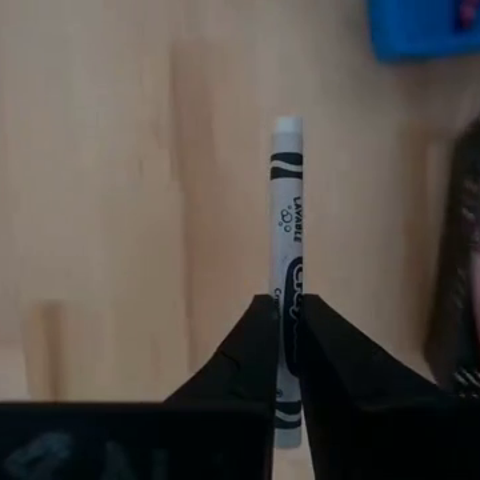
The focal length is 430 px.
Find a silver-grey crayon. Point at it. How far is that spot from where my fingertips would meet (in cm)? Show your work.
Where the fingertips would meet: at (287, 319), depth ≈ 11.0 cm
Silver-grey crayon: at (287, 159), depth ≈ 10.5 cm
Forward = object depth − fingertip depth = 10.5 − 11.0 = -0.5 cm
Right of the fingertips ≈ 0.0 cm
Down from the fingertips ≈ -3.9 cm
Total distance = √(forward² + right² + down²) = √((-0.5)² + 0.0² + (-3.9)²) = 3.9 cm
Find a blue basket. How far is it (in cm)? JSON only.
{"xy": [426, 26], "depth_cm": 23.4}
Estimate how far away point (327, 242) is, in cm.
24.3
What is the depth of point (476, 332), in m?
0.243
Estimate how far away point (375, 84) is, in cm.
23.7
